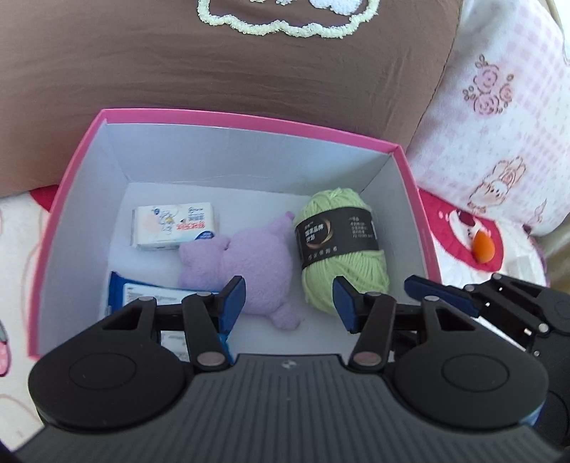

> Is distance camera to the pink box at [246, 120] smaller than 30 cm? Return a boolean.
true
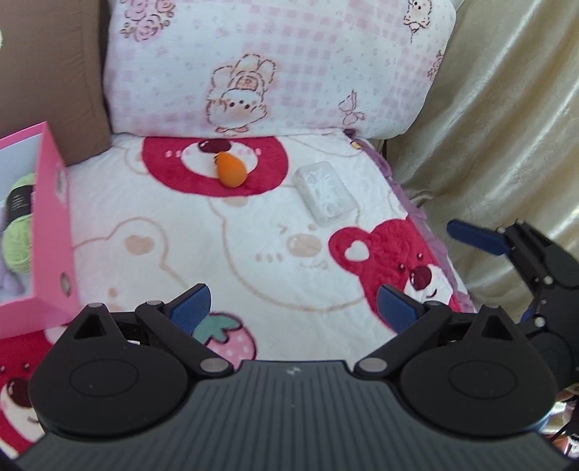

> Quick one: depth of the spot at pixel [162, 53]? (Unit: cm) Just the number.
25.6
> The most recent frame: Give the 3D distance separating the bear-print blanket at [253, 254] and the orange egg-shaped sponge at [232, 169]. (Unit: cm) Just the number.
11.6
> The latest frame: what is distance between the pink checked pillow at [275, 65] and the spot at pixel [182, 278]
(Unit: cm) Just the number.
31.2
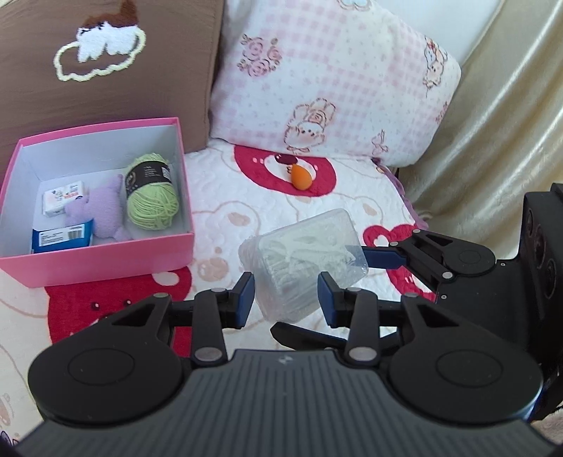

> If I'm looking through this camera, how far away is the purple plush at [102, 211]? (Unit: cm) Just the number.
31.2
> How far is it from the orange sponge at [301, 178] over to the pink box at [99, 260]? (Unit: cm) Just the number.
37.9
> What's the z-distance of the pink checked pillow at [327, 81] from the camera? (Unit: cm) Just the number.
45.3
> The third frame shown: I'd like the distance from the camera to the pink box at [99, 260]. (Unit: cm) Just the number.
24.7
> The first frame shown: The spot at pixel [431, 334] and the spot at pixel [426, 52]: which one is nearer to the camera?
spot at pixel [431, 334]
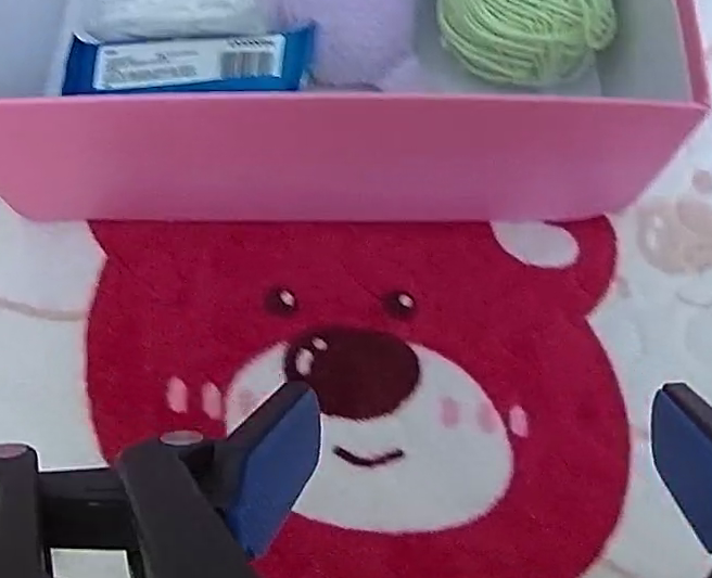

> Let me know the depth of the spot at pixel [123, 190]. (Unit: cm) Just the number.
32.1
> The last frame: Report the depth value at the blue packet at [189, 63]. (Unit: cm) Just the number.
34.3
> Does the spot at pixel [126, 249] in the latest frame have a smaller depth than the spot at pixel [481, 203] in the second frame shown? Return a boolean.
true
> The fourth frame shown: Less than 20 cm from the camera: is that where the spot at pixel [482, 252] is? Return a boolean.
false
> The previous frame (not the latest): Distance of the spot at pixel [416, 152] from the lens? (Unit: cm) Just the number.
68.7
